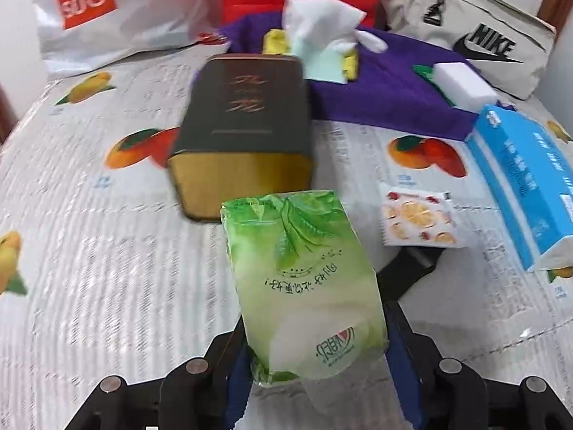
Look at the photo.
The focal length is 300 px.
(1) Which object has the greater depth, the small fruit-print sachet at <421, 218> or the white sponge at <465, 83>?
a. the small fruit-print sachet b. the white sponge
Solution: b
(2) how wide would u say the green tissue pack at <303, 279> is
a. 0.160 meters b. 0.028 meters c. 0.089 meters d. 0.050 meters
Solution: d
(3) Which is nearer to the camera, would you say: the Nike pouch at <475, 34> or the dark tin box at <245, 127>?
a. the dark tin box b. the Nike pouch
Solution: a
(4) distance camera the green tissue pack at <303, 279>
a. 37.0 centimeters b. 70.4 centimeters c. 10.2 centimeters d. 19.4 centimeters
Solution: c
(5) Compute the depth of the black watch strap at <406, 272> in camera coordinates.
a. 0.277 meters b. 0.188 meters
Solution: b
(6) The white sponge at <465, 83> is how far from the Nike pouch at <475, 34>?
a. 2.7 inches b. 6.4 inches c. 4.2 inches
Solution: b
